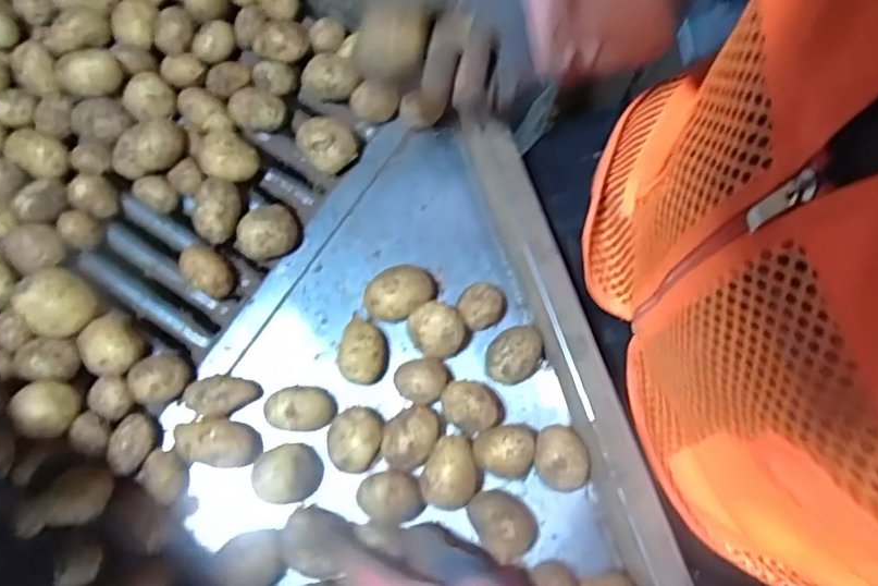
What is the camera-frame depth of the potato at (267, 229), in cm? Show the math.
Edge pixels: (235, 233), (300, 233)
Actual span across the line of sight ≈ 5.5 cm
Span in the image = 300 - 235 = 65 px
Focal length ≈ 610 px
Distance from the camera = focal length * actual span / span in the image = 610 * 5.5 / 65 = 51.6 cm
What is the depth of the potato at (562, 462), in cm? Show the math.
Edge pixels: (562, 424), (562, 492)
Actual span across the line of sight ≈ 5.2 cm
Span in the image = 492 - 424 = 68 px
Distance from the camera = focal length * actual span / span in the image = 610 * 5.2 / 68 = 46.6 cm
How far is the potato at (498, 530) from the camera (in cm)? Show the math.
Edge pixels: (477, 494), (527, 551)
Actual span across the line of sight ≈ 5.7 cm
Span in the image = sqrt((527 - 477)^2 + (551 - 494)^2) = 76 px
Distance from the camera = focal length * actual span / span in the image = 610 * 5.7 / 76 = 45.8 cm
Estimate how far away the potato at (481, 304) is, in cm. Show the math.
Edge pixels: (455, 306), (506, 306)
Actual span across the line of sight ≈ 4.2 cm
Span in the image = 506 - 455 = 51 px
Distance from the camera = focal length * actual span / span in the image = 610 * 4.2 / 51 = 50.2 cm
